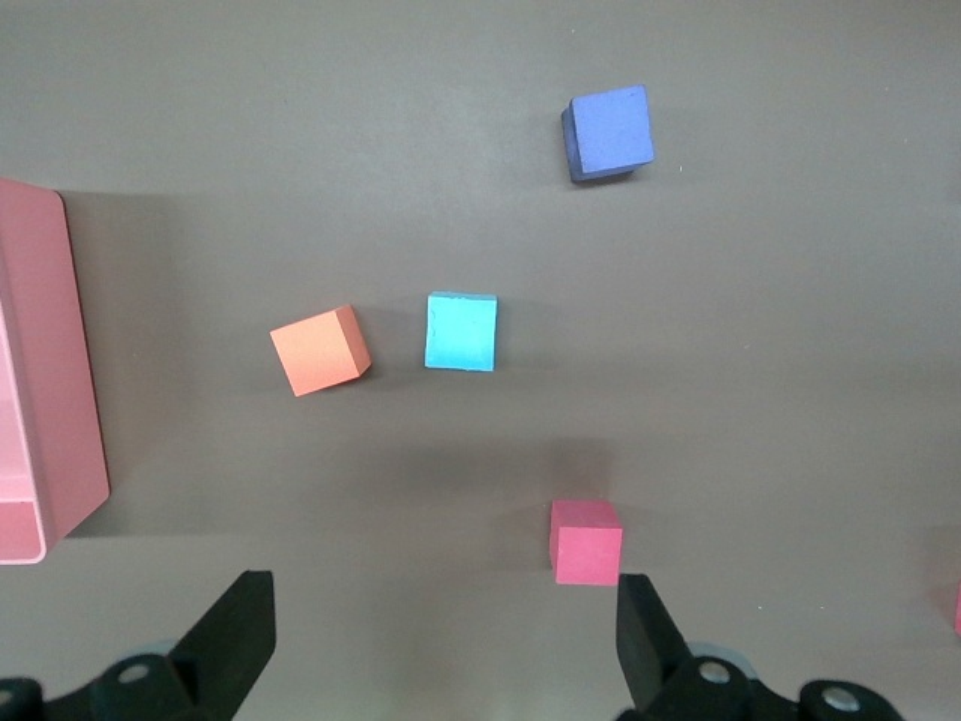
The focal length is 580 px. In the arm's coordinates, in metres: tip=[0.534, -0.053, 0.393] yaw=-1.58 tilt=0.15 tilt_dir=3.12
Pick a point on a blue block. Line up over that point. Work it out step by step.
Blue block: at (461, 319)
Spot straight below the gripper: (473, 347)
Offset right in the picture ~ -0.009 m
Offset up in the picture ~ 0.025 m
Picture right, in the arm's axes = (cos(yaw), sin(yaw)) = (cos(-1.58), sin(-1.58)) = (-0.009, -1.000)
Picture up, in the arm's axes = (-sin(yaw), cos(yaw)) = (1.000, -0.009)
Move = offset right * picture right + offset up * picture up = -0.009 * (-0.009, -1.000) + 0.025 * (1.000, -0.009) = (0.025, 0.009) m
New position = tip + move = (0.534, -0.053) + (0.025, 0.009) = (0.559, -0.044) m
Distance to move = sqrt(0.025**2 + 0.009**2) = 0.027 m
Lined up to begin with (within 0.02 m)? 0.027 >= 0.02, so no
